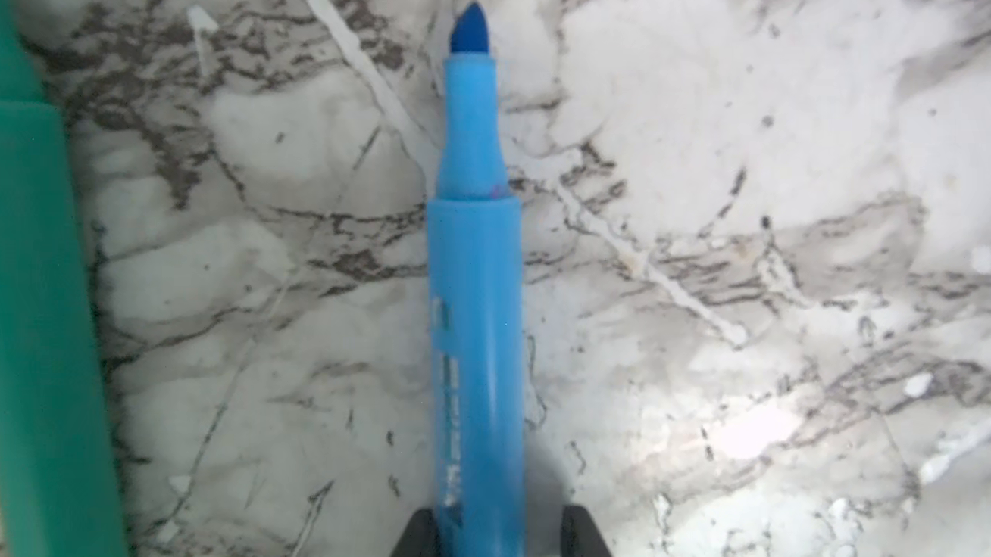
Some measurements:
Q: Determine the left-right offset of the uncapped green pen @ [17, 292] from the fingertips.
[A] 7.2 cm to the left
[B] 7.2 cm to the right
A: [A]
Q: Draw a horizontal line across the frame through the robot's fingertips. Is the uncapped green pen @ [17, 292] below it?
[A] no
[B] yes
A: [A]
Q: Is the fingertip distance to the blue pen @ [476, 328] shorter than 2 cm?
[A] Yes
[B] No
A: [B]
